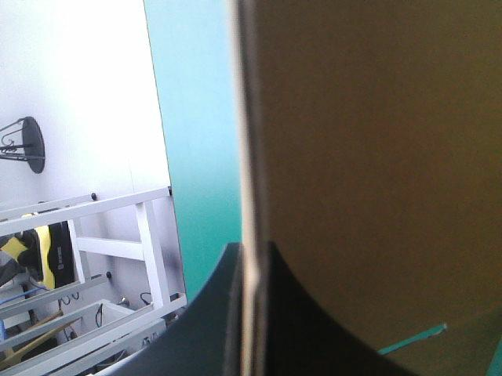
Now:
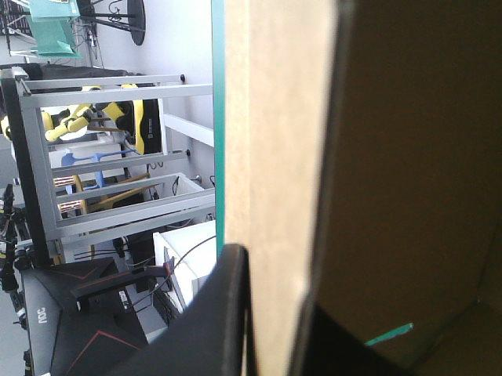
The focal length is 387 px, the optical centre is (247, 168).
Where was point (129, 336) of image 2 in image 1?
out of view
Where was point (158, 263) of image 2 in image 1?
out of view
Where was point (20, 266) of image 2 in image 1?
out of view
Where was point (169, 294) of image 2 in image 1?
out of view
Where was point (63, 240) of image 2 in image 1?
out of view
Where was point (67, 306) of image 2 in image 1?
out of view
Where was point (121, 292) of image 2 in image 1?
out of view
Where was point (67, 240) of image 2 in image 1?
out of view
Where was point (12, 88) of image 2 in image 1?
out of view
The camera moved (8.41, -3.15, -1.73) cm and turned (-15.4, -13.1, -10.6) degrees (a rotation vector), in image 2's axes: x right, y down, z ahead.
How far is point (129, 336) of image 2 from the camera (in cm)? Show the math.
Match in image 1: out of view, so can't triangulate
Depth by eye ~ 118.2 cm
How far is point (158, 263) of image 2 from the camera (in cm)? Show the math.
Match in image 1: out of view, so can't triangulate
Depth by eye ~ 171.1 cm
